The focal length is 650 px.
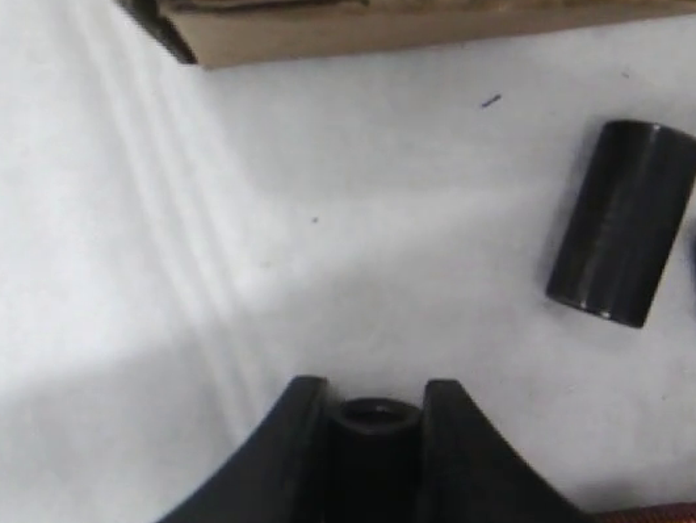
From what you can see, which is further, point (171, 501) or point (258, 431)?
point (171, 501)

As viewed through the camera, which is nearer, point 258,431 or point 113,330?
point 258,431

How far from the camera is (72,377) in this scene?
0.391ft

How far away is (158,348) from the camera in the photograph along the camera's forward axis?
11.9cm

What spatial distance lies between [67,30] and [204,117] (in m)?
0.026

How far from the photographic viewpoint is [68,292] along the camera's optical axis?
11.7 centimetres

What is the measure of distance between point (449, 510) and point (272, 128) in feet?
0.228

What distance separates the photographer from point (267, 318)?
0.120 meters

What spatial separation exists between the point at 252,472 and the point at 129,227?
53 millimetres

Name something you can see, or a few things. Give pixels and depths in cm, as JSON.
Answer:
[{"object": "sleeves", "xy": [628, 222], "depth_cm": 10.9}]

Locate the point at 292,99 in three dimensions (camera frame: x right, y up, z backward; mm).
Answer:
(-10, 29, -116)

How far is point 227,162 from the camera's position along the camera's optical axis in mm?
116

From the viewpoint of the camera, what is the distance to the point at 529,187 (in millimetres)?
120

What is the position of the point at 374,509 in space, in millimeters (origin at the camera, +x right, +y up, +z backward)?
(4, -40, -105)

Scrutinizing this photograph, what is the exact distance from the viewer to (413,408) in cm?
11.5

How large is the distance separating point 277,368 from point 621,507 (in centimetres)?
7.4

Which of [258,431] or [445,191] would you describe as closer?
[258,431]

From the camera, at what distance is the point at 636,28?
11.8 cm
